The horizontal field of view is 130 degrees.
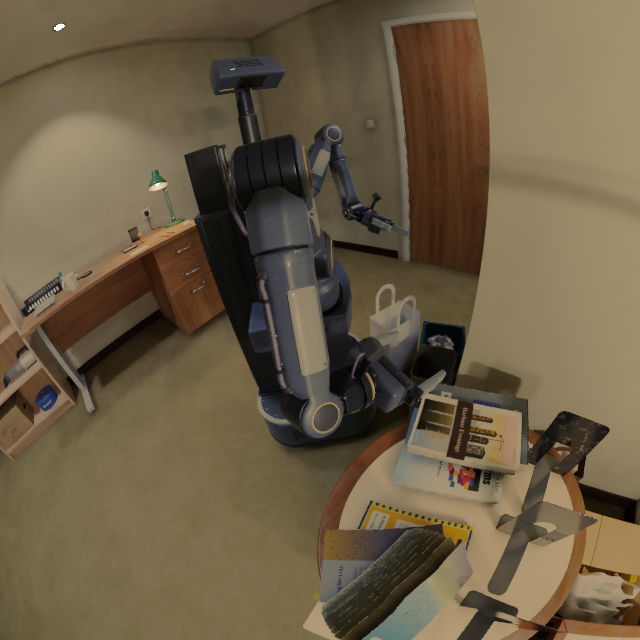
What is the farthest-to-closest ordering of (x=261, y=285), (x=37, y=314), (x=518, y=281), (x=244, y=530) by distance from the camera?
1. (x=37, y=314)
2. (x=244, y=530)
3. (x=518, y=281)
4. (x=261, y=285)

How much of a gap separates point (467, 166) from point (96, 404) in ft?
10.058

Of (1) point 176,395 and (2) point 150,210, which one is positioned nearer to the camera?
(1) point 176,395

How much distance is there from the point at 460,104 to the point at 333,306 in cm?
179.0

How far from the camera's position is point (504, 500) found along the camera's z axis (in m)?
0.443

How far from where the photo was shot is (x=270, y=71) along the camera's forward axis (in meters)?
0.497

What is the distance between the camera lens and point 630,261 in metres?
0.321

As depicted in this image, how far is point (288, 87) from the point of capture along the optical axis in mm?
1991

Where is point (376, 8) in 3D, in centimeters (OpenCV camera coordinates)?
(41.5, -228.5, 112.8)

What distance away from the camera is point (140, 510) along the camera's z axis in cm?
90.0

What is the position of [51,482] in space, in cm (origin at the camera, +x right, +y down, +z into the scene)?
(-161.9, 98.0, 94.2)

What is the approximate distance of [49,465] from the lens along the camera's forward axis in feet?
3.397

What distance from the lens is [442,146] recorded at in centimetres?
162.6

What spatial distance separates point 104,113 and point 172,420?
2219mm

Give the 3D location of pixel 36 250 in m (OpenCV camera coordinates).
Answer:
(-1.982, -0.486, 1.222)

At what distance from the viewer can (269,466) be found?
1.083 m

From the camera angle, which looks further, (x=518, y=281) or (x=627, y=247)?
(x=518, y=281)

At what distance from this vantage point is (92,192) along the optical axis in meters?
1.447

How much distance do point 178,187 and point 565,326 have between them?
8.524 ft

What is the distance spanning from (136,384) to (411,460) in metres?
1.766

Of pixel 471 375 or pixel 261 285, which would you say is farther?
pixel 471 375

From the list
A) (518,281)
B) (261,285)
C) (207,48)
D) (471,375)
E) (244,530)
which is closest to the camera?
(261,285)

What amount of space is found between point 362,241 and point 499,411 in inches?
88.36
